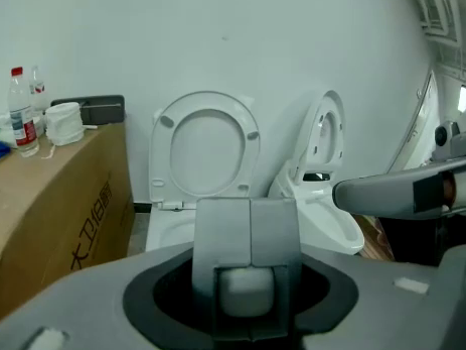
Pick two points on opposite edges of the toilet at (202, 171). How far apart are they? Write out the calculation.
Physical size: about 34.3 cm
Edge pixels: (148, 169), (252, 173)
Size in pixels = sqrt((252 - 148)^2 + (173 - 169)^2) = 104 px
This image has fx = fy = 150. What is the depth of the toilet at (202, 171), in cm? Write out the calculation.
Distance from the camera = focal length * physical size / size in pixels = 150 * 34.3 / 104 = 49.5 cm
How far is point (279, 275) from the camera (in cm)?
7.2
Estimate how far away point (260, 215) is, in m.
0.081
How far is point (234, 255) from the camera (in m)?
0.073
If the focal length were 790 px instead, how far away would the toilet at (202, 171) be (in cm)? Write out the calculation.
Distance from the camera = focal length * physical size / size in pixels = 790 * 34.3 / 104 = 260.5 cm
